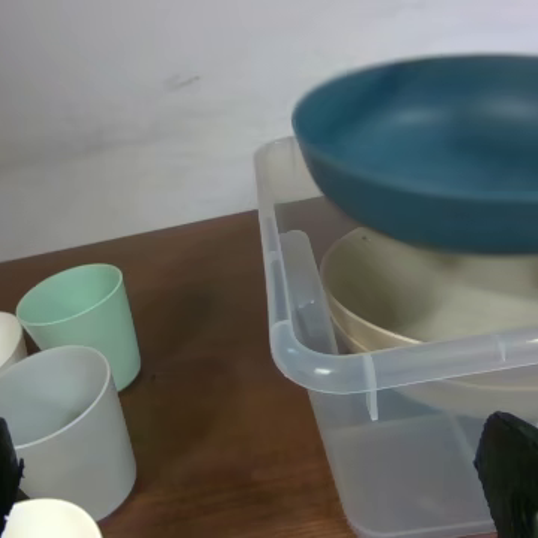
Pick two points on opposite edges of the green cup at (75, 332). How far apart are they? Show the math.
True size ≈ 6.6 cm
Edges: (37, 342), (131, 320)
Size in pixels = √((131 − 37)² + (342 − 320)²) = 97 px
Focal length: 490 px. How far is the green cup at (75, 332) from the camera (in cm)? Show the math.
Distance from the camera = focal length × true size ÷ size in pixels = 490 × 6.6 ÷ 97 = 33.3 cm
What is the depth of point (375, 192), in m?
0.207
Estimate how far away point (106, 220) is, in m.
0.616
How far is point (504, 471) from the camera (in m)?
0.087
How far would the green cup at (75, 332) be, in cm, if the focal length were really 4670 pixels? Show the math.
Distance from the camera = focal length × true size ÷ size in pixels = 4670 × 6.6 ÷ 97 = 317.8 cm
